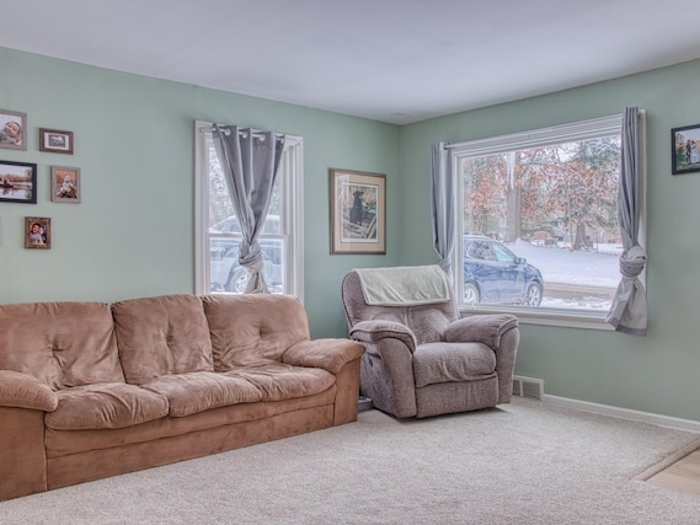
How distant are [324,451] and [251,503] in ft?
2.50

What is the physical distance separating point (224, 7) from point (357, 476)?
2460 mm

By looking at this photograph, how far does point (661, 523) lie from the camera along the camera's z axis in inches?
96.1

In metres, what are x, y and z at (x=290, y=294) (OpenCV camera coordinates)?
(-0.49, 0.26, 4.91)

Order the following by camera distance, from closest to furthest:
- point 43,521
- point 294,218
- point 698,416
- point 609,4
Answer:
point 43,521
point 609,4
point 698,416
point 294,218

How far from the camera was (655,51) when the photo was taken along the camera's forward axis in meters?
3.66

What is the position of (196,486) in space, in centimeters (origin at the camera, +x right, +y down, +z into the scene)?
(-74, 108, 288)

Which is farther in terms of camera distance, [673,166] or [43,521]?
[673,166]

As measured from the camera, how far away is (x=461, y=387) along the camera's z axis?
410 cm

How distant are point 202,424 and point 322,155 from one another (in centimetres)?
269

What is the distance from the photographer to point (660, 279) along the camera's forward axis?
4.01 meters

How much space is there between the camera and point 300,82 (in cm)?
435

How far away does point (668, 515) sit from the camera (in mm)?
2513

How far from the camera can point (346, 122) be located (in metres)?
5.34

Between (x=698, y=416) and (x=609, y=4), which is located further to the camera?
(x=698, y=416)

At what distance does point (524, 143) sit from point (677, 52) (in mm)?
1317

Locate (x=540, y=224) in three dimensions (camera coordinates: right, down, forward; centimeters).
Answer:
(153, -31, 479)

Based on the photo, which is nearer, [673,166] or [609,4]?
[609,4]

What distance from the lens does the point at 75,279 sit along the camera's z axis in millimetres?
3849

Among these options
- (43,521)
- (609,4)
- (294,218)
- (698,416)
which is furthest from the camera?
(294,218)

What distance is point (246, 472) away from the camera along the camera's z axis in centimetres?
306

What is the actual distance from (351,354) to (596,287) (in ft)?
6.33

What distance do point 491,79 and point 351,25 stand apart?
4.72 feet
